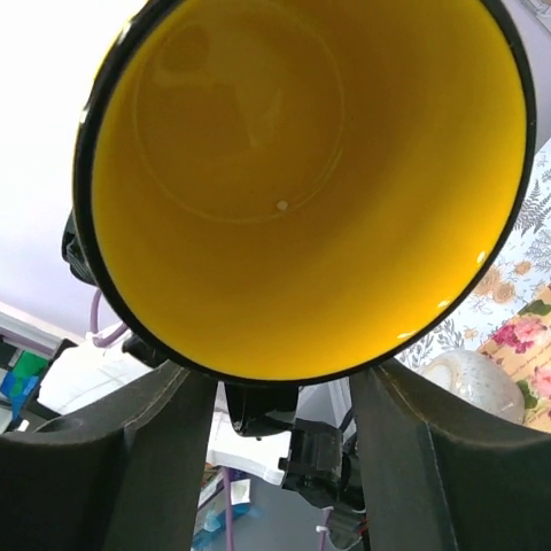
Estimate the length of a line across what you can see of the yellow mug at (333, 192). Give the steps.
Physical size ≈ 8.4 cm
Edge pixels: (74, 192), (524, 192)
Apparent size = 524 - 74 = 450 px
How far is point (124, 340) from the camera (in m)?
0.373
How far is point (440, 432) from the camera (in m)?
0.068
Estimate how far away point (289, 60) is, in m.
0.131
